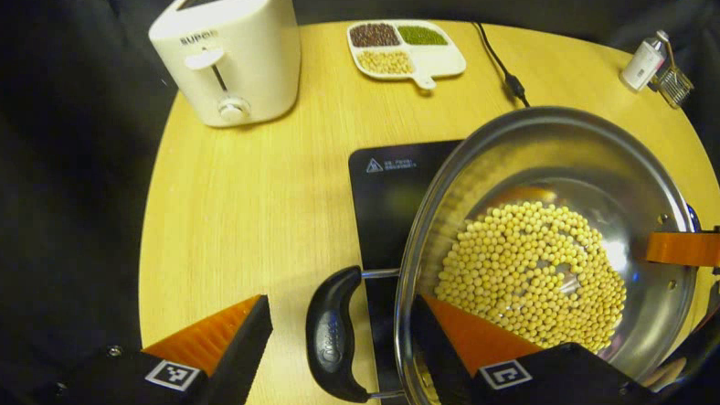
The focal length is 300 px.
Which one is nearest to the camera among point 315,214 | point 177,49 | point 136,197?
point 177,49

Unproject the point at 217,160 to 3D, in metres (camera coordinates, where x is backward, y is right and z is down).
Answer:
(-0.291, -0.156, -0.051)

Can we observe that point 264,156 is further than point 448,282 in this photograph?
Yes

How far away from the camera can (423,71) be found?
33.4cm

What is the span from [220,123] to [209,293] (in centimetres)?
20.6

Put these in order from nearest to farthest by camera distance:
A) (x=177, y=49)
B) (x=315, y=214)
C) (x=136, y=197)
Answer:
(x=177, y=49) < (x=315, y=214) < (x=136, y=197)

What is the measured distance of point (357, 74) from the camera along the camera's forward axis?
34.4 centimetres

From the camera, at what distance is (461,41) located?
1.232 feet

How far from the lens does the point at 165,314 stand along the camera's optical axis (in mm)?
226

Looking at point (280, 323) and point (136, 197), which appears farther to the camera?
point (136, 197)

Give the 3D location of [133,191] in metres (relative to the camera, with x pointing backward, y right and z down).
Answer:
(-0.330, -0.326, -0.012)

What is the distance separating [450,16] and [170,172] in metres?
0.483

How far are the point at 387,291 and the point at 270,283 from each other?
10.6 cm

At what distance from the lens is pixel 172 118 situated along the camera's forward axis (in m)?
0.315

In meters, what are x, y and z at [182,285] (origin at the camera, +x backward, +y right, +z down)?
(-0.240, -0.173, 0.097)

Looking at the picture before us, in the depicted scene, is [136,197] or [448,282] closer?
[448,282]

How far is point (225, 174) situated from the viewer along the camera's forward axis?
0.286 meters

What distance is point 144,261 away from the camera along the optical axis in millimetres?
247

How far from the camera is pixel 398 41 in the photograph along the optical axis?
0.349 m

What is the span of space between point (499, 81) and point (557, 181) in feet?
0.745

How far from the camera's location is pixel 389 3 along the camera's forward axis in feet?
1.077

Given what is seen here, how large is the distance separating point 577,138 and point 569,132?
0.041ft

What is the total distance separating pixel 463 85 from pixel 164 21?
1.180 feet
